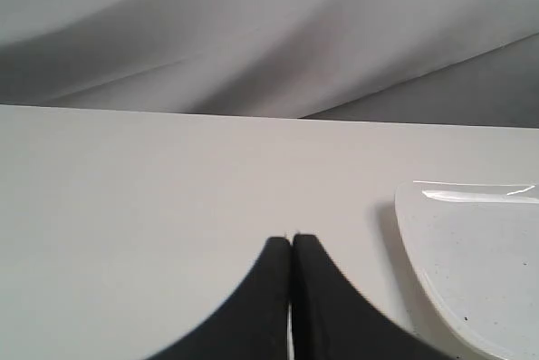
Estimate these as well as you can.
I want to know the distance between the gripper fingertips and the plate located at x=435, y=268. -> ~30.3 cm
